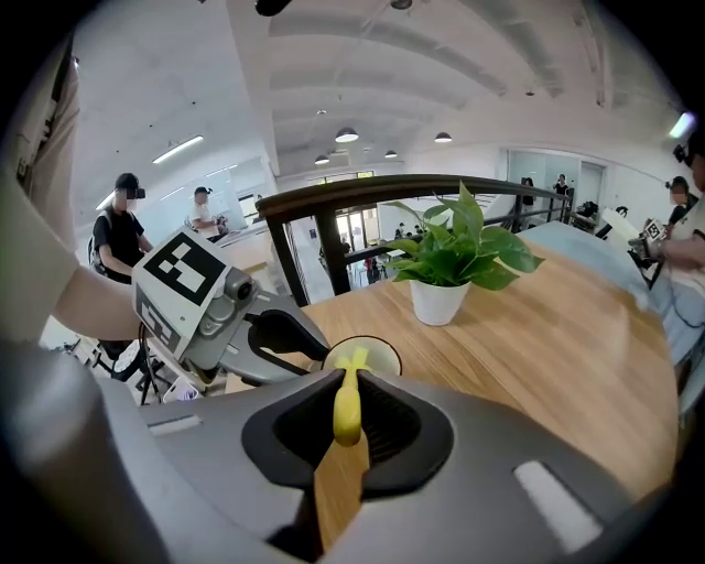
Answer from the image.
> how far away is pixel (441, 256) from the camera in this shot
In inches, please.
8.3 inches
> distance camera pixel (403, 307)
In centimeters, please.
35.4 centimeters
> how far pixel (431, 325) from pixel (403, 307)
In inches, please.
2.9 inches
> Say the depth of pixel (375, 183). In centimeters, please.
46.6 centimeters
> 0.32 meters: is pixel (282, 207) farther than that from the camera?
Yep
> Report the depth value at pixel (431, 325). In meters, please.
0.299 meters
